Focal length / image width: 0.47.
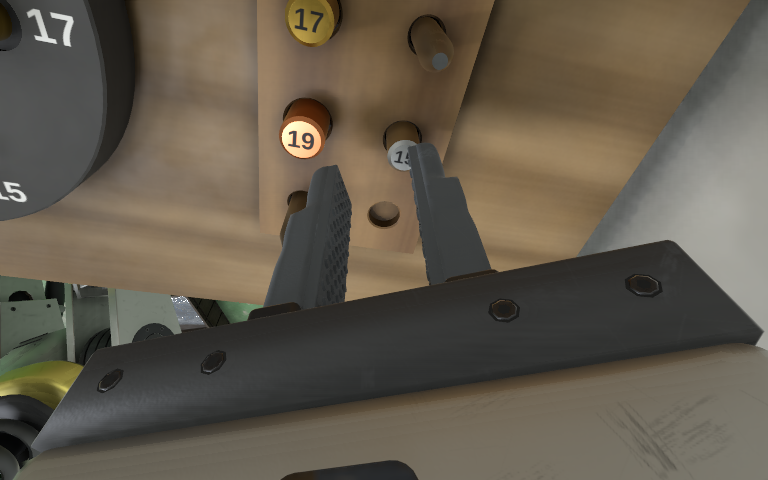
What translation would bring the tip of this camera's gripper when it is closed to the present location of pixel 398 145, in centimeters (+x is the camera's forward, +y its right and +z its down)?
(0.8, 0.8, -1.5)

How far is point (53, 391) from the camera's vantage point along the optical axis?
47.6cm

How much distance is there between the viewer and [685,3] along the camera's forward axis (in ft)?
0.518

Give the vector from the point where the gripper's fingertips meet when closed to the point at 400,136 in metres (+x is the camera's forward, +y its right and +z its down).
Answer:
(0.011, 0.009, -0.019)

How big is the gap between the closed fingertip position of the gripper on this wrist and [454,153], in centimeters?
6.6

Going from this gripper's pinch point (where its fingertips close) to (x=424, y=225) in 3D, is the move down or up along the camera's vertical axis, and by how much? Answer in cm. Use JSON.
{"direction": "down", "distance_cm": 2.1}

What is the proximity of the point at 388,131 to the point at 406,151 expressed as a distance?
0.069 feet

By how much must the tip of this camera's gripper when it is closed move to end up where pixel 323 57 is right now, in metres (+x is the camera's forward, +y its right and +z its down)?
(0.003, -0.022, -0.049)

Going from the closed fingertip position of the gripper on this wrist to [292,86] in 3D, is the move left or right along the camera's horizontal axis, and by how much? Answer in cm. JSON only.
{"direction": "left", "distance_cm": 3.7}

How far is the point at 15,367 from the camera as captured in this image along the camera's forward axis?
0.504 meters

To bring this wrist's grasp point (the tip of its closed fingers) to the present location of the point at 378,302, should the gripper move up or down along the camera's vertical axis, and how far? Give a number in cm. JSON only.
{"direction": "down", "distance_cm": 3.6}

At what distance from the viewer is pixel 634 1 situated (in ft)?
0.516

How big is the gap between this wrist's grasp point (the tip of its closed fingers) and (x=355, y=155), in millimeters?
36

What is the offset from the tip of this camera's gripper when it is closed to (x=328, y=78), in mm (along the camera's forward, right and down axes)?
(8, -21, -43)

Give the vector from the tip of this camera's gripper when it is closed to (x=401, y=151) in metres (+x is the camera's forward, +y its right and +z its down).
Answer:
(0.009, 0.010, -0.012)

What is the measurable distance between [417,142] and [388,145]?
0.042 ft

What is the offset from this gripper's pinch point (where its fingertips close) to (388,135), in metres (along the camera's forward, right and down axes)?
(0.021, 0.004, -0.023)

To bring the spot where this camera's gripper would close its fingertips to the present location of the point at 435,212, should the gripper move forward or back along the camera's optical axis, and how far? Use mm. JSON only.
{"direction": "back", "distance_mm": 46}

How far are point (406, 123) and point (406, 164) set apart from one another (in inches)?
0.90

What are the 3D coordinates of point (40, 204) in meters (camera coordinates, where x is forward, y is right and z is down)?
(0.185, -0.169, -0.017)
